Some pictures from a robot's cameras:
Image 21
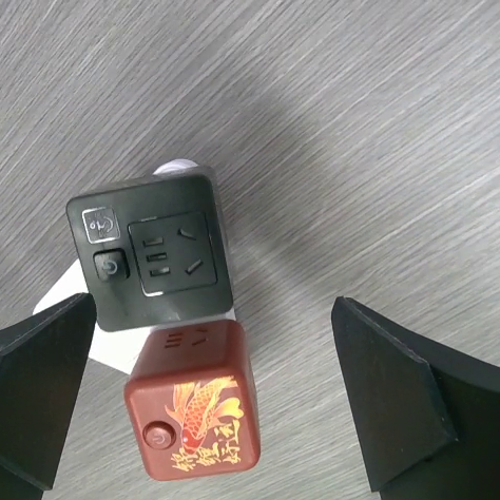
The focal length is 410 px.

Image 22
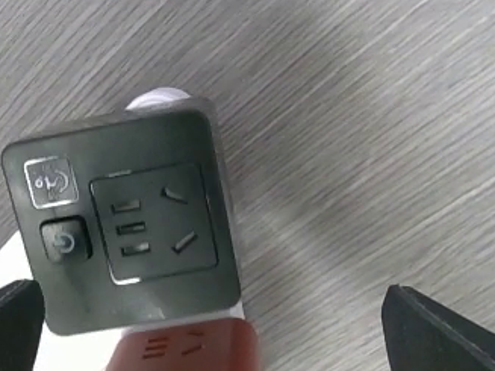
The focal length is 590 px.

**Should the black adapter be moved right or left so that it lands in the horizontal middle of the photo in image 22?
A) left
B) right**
B

